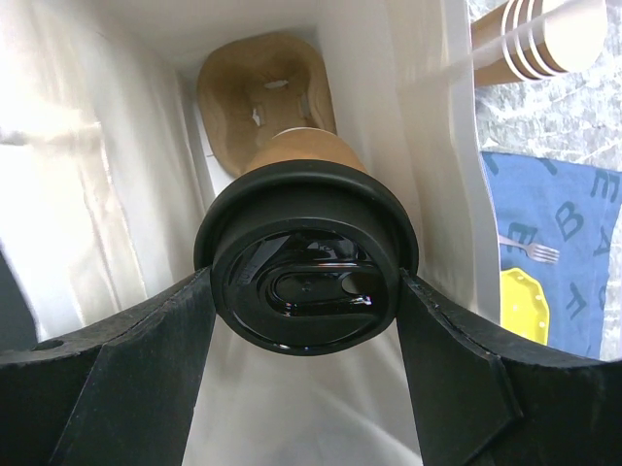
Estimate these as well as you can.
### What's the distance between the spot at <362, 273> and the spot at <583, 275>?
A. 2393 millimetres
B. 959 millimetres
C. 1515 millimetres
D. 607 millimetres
D

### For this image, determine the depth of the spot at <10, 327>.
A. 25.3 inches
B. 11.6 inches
B

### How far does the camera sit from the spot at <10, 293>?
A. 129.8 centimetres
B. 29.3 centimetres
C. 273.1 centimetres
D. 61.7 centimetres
B

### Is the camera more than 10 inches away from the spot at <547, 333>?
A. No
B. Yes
B

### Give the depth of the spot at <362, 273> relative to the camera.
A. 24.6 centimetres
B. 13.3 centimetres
B

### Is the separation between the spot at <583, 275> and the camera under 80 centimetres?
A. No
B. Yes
B

